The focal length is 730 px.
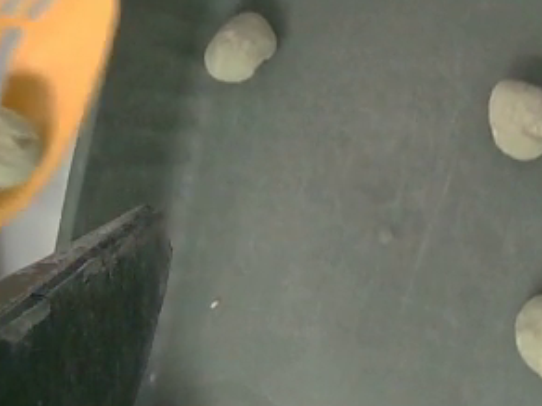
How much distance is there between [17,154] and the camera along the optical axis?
24.9 centimetres

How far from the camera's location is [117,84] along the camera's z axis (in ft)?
1.08

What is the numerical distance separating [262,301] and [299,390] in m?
0.05

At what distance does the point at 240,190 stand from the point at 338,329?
0.272 ft

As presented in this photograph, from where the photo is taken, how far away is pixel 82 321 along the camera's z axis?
116 mm

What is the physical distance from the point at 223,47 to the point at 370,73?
0.226ft

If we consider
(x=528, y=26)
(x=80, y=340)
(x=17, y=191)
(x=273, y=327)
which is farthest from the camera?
(x=273, y=327)

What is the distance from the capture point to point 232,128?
0.36 m

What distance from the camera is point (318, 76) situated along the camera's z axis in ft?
1.11

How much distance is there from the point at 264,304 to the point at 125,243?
9.34 inches

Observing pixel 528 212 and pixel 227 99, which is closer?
pixel 528 212

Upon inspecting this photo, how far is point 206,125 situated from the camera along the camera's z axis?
0.37 meters

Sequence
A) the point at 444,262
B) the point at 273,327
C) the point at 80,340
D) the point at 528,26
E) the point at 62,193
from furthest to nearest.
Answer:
the point at 62,193, the point at 273,327, the point at 444,262, the point at 528,26, the point at 80,340

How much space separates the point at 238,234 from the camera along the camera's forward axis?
0.37 metres

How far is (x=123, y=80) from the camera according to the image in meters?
0.33

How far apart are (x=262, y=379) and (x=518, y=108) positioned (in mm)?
183

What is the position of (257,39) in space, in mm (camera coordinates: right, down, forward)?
(-6, -75, 335)

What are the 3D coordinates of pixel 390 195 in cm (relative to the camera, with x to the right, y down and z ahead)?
(5.5, -0.3, 32.8)

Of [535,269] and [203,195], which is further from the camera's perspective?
[203,195]

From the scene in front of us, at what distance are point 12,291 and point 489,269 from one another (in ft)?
0.79

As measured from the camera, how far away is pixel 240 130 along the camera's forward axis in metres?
0.36

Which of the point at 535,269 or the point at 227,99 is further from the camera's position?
the point at 227,99

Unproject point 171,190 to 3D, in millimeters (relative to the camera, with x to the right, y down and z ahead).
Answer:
(-49, -7, 381)
